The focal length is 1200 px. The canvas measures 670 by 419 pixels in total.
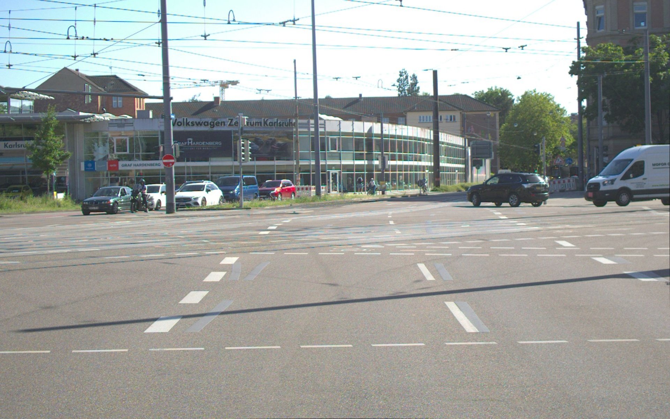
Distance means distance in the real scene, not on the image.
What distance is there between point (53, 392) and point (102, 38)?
24.3m

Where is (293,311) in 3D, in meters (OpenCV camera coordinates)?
(-0.47, 1.27, 14.40)

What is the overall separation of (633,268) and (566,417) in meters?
12.9

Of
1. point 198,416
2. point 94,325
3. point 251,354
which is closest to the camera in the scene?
point 198,416

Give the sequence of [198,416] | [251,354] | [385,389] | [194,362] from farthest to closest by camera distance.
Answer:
[251,354] → [194,362] → [385,389] → [198,416]

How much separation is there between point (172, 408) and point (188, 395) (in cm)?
50

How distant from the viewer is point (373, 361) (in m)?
10.4

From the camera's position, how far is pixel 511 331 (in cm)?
1258

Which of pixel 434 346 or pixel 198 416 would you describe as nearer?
pixel 198 416

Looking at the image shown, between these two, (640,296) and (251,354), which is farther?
(640,296)

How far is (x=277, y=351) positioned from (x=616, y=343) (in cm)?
329

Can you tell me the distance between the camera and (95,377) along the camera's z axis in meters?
9.48

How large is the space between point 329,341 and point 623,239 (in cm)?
1724

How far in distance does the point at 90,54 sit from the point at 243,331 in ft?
88.1

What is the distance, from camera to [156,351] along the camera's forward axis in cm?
1112

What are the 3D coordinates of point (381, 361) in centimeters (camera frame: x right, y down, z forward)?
(42, 135, 1042)

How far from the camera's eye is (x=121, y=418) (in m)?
7.84

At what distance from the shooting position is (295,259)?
2209 centimetres

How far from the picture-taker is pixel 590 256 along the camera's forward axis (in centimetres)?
2274

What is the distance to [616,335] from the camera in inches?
482

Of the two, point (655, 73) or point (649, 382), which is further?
point (655, 73)

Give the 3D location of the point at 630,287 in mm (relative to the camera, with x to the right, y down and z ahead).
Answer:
(4301, 1174, 17289)

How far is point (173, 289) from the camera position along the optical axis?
671 inches
